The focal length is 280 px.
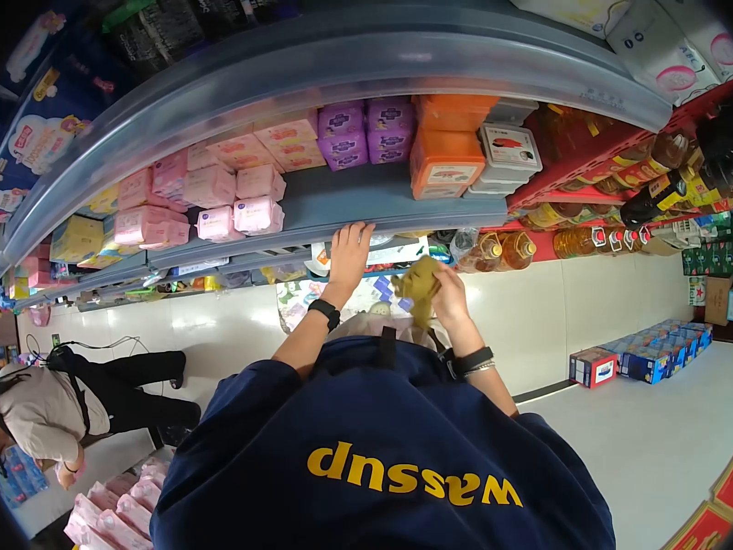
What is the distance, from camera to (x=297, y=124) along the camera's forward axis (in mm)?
380

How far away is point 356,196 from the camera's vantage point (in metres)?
0.563

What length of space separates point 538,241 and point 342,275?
54.49 inches

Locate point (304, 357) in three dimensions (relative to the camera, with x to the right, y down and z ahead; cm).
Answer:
(-9.2, 12.1, 39.7)

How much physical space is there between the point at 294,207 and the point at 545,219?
0.755m

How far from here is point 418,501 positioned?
17.1 cm

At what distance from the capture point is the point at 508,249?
1.171 metres

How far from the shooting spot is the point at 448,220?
56.0 cm

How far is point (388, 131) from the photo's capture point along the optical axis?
0.433 meters

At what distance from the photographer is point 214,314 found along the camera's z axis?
152.7 cm

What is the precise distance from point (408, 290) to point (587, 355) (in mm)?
1489

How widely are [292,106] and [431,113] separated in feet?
0.892

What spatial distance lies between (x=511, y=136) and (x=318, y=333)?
17.99 inches

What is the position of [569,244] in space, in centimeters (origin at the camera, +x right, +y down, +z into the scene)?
(103.4, -16.4, 117.0)

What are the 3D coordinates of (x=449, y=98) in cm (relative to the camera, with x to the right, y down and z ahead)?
(12.5, -27.5, 36.2)

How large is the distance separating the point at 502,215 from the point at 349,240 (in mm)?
342

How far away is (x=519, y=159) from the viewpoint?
1.234 ft

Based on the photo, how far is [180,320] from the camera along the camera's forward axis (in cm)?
147.9

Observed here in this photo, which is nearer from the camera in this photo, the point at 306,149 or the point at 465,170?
the point at 465,170
